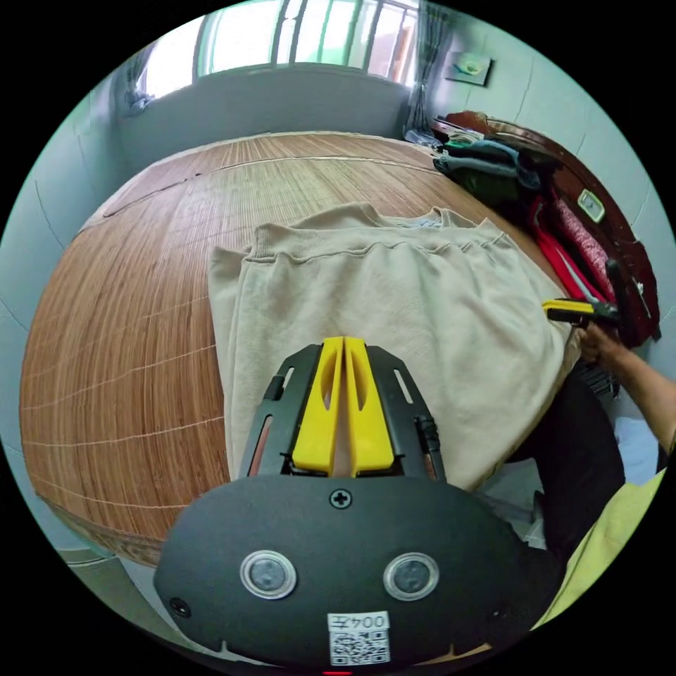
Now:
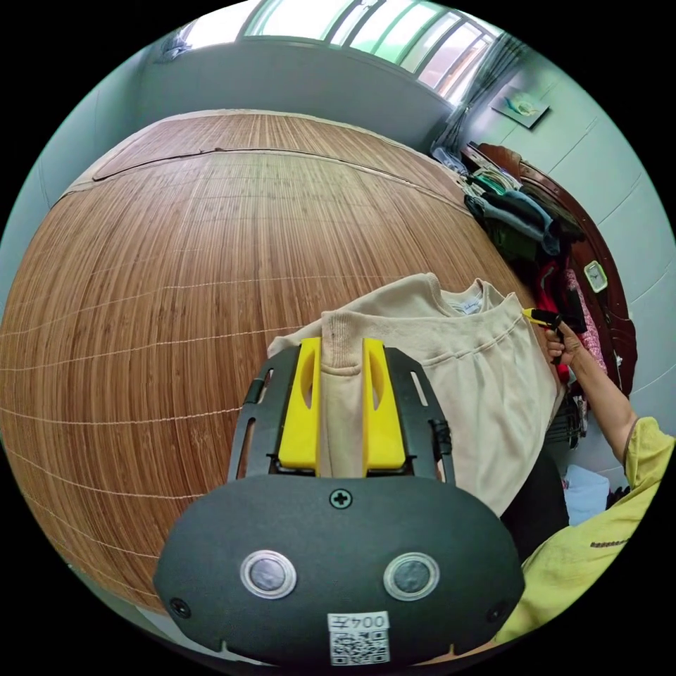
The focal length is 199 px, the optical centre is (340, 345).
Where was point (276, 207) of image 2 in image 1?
[237, 196]
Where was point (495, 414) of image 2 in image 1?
[462, 298]
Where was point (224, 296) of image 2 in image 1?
[195, 248]
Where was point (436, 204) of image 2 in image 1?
[397, 170]
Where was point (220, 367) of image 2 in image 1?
[185, 283]
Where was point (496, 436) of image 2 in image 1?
[468, 319]
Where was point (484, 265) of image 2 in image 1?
[451, 204]
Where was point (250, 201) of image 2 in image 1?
[219, 198]
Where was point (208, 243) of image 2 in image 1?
[189, 226]
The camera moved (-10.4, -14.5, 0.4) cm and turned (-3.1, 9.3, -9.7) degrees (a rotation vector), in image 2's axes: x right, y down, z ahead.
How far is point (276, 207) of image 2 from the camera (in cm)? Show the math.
Same point in image 1: (237, 196)
Lens distortion: too large to triangulate
Depth ≈ 25.5 cm
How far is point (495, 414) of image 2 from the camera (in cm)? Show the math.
Same point in image 1: (462, 298)
Lens distortion: too large to triangulate
Depth ≈ 22.2 cm
